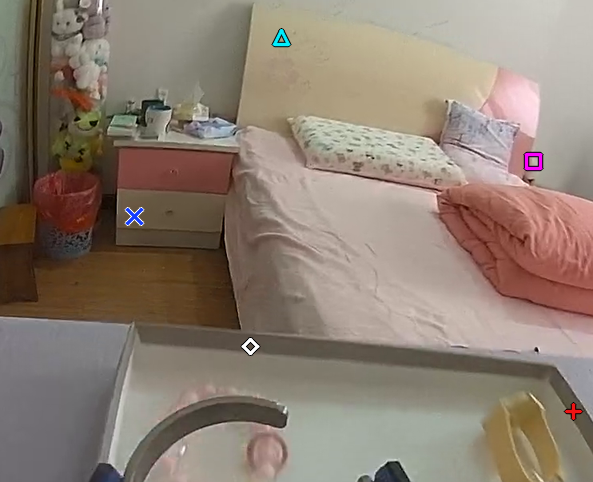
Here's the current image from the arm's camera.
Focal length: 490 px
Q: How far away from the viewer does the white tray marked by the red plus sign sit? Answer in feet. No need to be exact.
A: 1 foot
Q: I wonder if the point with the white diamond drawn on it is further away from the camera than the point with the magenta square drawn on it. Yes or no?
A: No
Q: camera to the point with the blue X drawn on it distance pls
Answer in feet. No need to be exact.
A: 6 feet
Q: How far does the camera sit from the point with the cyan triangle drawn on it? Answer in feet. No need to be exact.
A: 6 feet
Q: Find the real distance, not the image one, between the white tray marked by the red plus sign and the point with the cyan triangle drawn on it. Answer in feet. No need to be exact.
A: 6 feet
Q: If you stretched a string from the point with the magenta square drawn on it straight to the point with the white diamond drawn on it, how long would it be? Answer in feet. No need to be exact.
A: 8 feet
